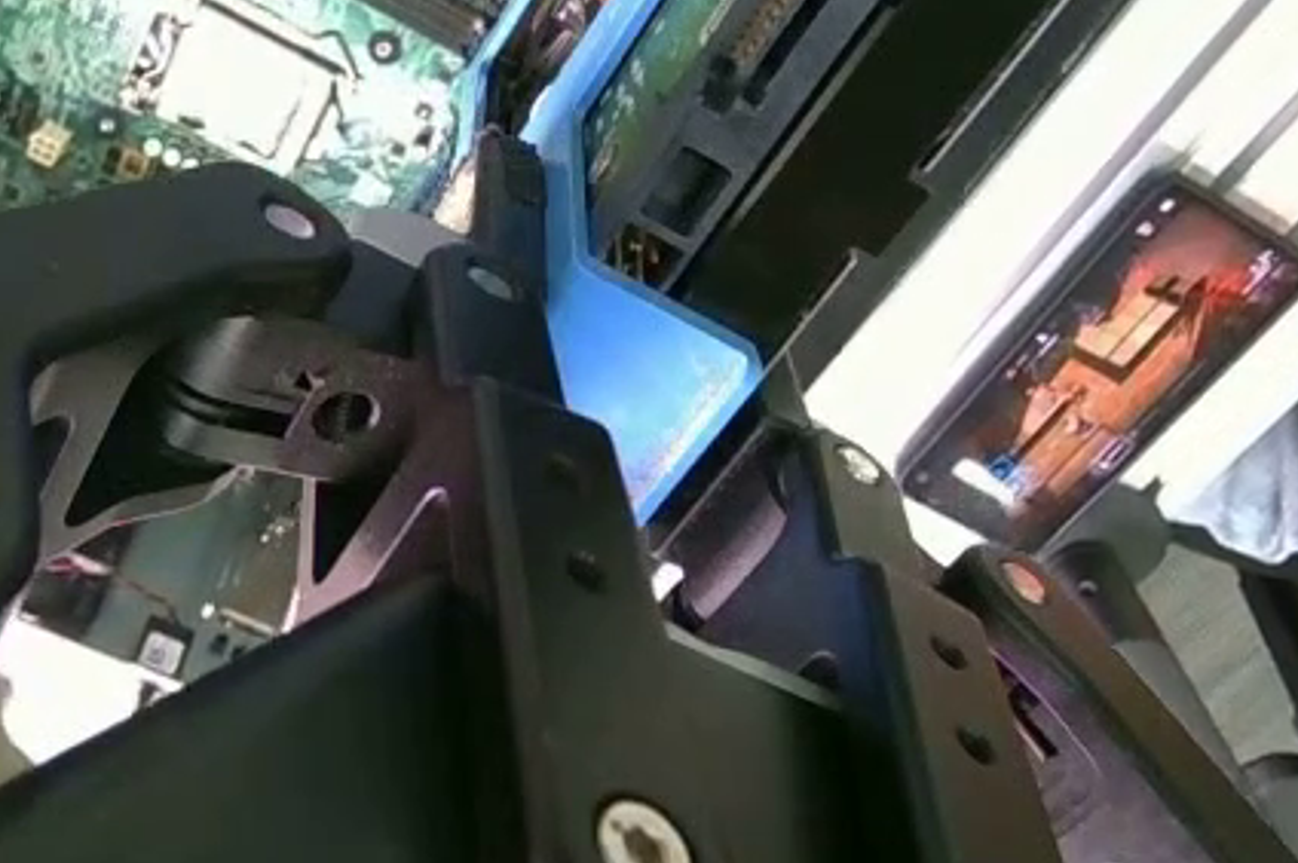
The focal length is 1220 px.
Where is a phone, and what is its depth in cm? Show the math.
Location: (1180, 280)
Endpoints: (946, 515), (1244, 216)
Apparent size = sqrt((1244 - 946)^2 + (515 - 216)^2) = 422 px
True size: about 16.3 cm
Depth = focal length * true size / apparent size = 1220 * 16.3 / 422 = 47.1 cm
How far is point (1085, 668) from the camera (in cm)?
10.8
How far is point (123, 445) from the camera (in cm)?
10.1
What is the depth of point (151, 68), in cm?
42.1
